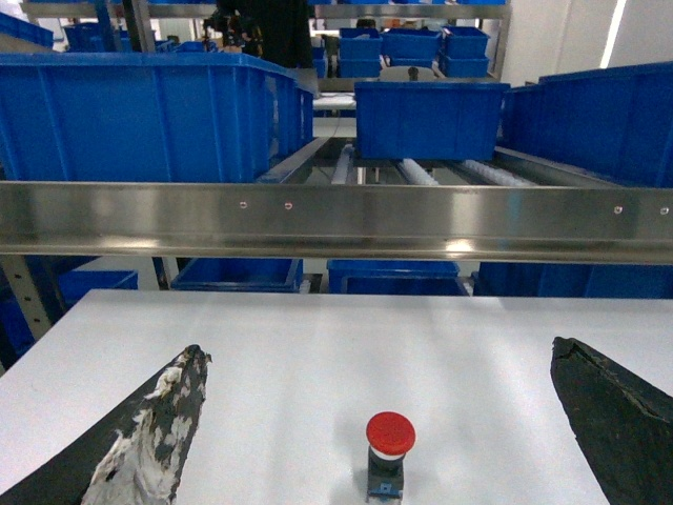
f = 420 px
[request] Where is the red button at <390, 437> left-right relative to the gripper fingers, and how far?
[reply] 27 mm right.
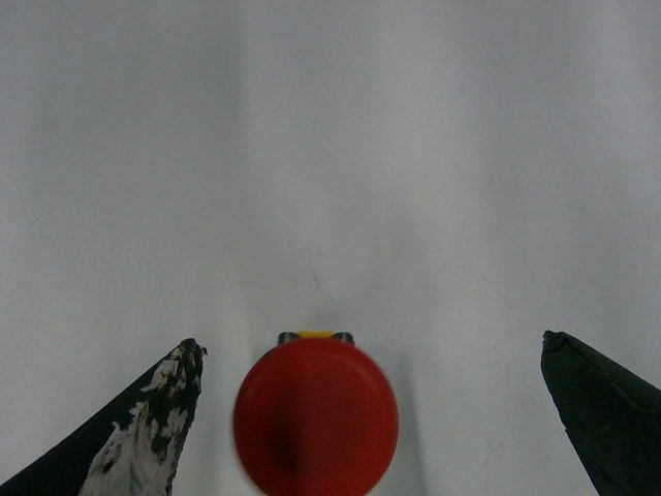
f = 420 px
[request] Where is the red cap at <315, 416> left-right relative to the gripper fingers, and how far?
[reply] 14 mm left.
